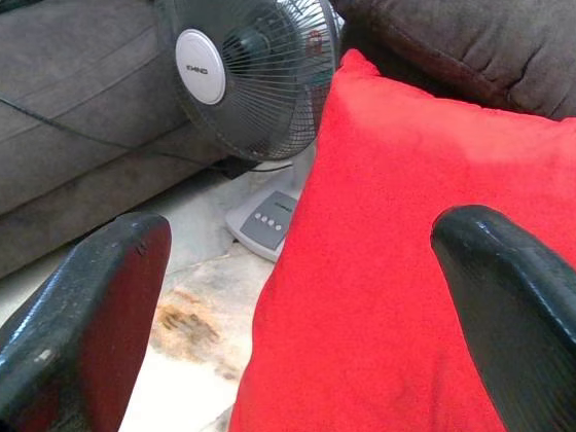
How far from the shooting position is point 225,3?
0.518 meters

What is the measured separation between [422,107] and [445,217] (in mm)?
233

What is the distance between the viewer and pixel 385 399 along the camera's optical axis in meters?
0.298

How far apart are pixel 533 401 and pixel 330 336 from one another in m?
0.269

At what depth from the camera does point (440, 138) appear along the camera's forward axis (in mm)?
287

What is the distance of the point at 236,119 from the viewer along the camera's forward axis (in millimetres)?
595

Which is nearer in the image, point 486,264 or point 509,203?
point 486,264

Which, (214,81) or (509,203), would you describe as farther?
(214,81)

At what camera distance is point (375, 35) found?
0.378 meters

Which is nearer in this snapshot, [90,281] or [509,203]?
[90,281]

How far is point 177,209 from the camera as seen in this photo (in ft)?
3.214

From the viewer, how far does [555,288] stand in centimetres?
6.8

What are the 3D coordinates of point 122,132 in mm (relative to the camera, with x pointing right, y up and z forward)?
(-294, 150, 731)

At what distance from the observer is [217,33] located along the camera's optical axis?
0.532 meters

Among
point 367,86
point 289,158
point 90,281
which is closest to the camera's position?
point 90,281

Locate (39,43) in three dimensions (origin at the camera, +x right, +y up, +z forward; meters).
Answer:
(-0.400, 0.277, 0.650)

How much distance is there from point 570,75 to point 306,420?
0.333m

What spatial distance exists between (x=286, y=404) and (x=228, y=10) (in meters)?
0.456

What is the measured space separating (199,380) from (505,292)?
672 mm

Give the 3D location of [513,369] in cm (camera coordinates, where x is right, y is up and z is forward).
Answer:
(3.9, -2.7, 7.5)

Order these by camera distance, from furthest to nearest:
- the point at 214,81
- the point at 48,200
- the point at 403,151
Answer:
the point at 48,200 > the point at 214,81 > the point at 403,151

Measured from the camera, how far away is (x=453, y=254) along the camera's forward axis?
0.094 m

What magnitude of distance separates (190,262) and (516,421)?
0.818 meters
